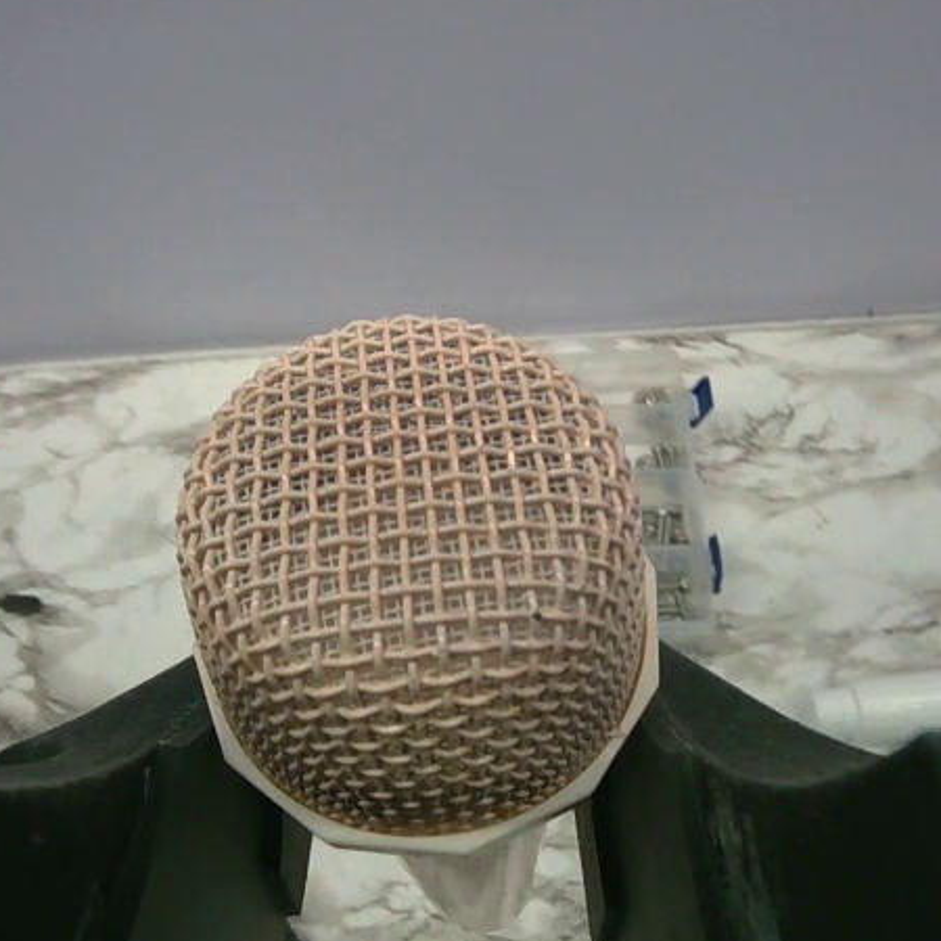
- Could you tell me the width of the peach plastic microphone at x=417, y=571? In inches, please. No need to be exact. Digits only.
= 2
